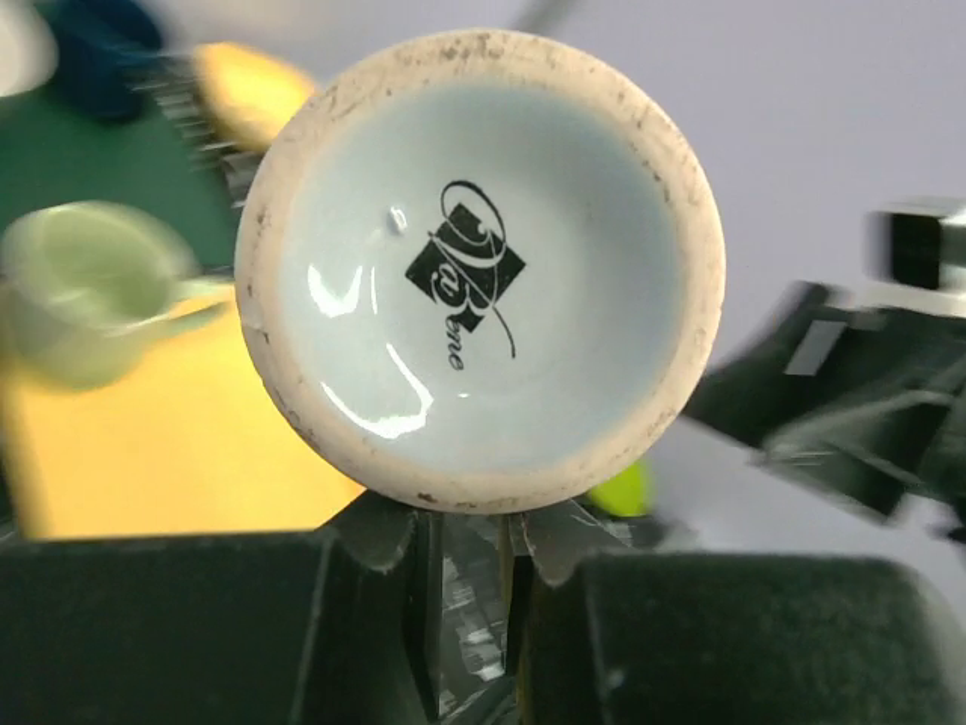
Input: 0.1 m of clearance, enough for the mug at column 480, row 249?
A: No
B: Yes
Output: B
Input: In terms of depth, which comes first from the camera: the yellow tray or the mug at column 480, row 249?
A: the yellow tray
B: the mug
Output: B
